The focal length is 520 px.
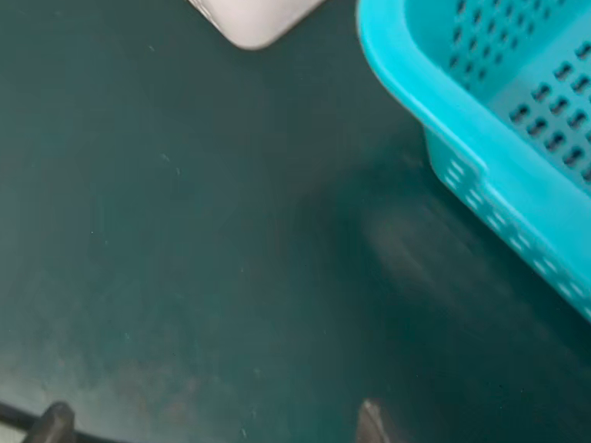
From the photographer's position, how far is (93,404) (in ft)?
0.711

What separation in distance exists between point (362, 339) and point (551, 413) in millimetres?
69

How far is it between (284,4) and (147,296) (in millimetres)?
134

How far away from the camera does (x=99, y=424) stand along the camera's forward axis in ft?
0.706

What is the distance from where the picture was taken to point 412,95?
0.138 meters

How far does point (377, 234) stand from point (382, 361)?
4.8 cm

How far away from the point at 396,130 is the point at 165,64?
0.120 meters

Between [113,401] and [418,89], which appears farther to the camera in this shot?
[113,401]

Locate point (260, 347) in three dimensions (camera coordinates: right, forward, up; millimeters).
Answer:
(-16, 225, -47)

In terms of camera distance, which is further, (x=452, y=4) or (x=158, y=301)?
(x=158, y=301)

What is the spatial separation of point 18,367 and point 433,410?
6.68 inches

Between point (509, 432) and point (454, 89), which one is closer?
point (454, 89)

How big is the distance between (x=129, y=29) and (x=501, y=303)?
215 millimetres

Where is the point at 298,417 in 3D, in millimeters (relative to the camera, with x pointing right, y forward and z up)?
(-1, 218, -69)

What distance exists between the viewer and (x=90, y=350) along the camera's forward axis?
0.728ft

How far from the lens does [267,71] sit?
25.8 centimetres

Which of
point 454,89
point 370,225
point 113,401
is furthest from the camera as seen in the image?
point 370,225

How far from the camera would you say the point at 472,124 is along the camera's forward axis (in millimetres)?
136

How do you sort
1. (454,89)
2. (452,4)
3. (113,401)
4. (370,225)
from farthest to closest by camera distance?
(370,225) → (113,401) → (452,4) → (454,89)

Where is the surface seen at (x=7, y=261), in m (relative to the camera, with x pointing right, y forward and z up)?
(-0.135, 0.231, -0.018)

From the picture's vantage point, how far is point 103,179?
242 mm

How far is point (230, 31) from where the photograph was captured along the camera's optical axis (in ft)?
0.778

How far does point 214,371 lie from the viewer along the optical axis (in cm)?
22.1
